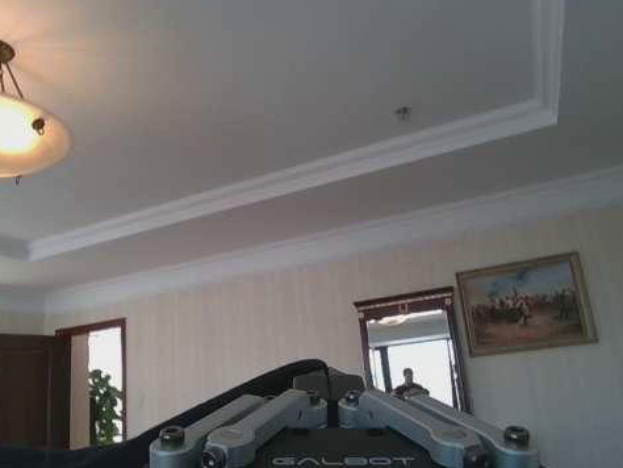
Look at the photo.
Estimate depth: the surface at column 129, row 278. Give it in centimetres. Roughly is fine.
488 cm

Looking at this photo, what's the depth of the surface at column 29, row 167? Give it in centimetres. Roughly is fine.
189 cm

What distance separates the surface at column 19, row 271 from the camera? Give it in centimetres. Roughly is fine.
432 cm

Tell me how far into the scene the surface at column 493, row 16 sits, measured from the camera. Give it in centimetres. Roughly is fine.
208 cm

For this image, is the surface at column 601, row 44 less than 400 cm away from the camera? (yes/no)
yes

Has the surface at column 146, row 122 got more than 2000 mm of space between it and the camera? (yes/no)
yes

